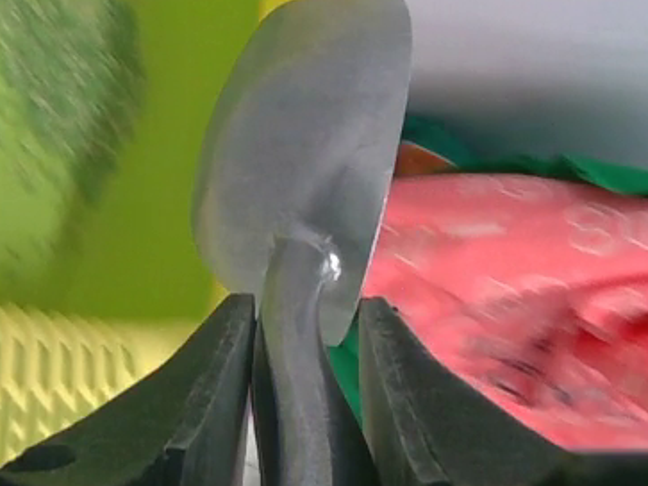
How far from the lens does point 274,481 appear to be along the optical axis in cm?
10.7

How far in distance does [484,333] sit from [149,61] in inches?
17.77

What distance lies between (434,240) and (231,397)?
1.632 feet

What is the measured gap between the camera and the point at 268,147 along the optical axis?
0.513ft

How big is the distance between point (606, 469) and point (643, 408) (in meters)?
0.653

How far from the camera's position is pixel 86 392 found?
308 millimetres

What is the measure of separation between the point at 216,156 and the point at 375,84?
3.7 cm

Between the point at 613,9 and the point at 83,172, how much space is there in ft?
1.192

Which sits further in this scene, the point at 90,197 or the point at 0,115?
the point at 90,197

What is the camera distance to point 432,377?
0.100 m

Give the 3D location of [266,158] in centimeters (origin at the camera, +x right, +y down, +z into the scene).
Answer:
(-1.2, -1.7, 15.6)

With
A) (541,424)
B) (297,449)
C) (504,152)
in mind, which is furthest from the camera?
(541,424)

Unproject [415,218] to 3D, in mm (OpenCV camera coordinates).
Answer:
(70, -19, 597)

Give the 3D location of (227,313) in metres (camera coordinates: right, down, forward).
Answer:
(-0.016, 0.012, 0.130)

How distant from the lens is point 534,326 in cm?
72.2

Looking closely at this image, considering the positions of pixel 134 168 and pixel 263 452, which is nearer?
pixel 263 452

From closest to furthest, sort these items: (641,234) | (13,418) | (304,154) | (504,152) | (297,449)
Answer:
(297,449), (304,154), (13,418), (641,234), (504,152)

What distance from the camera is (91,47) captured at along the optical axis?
423mm

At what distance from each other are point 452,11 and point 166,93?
0.224 metres

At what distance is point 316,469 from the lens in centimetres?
10.5

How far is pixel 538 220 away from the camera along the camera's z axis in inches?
22.87

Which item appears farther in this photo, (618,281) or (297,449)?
(618,281)

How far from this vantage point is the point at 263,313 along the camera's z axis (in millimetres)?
136
